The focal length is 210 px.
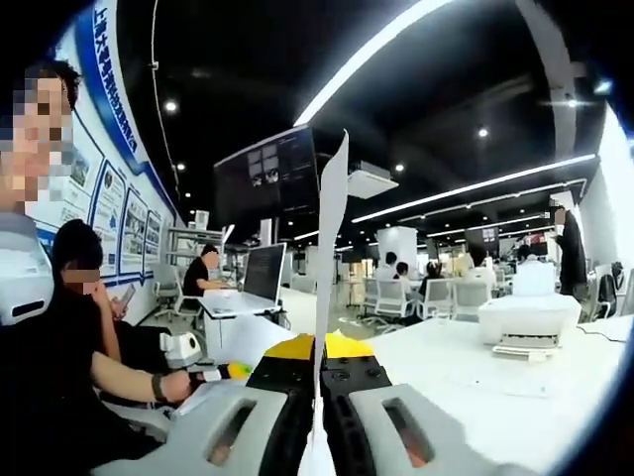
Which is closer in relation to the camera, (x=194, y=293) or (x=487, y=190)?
(x=194, y=293)

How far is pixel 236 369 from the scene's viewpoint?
312 mm

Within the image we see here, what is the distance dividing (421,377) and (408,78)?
8.208 ft

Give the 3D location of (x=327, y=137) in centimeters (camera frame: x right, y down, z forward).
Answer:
(14.3, -148.7, 275.2)

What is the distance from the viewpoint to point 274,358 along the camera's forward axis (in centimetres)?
8.2

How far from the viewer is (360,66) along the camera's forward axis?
1191 mm

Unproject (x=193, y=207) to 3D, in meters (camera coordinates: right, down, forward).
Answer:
(-3.498, -0.927, 5.119)

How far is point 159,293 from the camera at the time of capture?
107.86 inches

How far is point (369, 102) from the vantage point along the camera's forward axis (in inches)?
80.17

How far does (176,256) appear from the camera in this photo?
4.218 metres

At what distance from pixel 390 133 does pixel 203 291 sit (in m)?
3.200

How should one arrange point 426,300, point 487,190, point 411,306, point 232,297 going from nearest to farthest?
1. point 232,297
2. point 426,300
3. point 411,306
4. point 487,190

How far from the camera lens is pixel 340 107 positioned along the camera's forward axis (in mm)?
2161

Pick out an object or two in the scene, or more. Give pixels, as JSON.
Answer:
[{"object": "white printer", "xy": [527, 317]}]

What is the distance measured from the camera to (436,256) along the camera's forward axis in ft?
9.807

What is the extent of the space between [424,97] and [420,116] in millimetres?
343

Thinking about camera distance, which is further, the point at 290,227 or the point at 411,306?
the point at 290,227

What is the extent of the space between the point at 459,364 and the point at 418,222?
19.626 ft
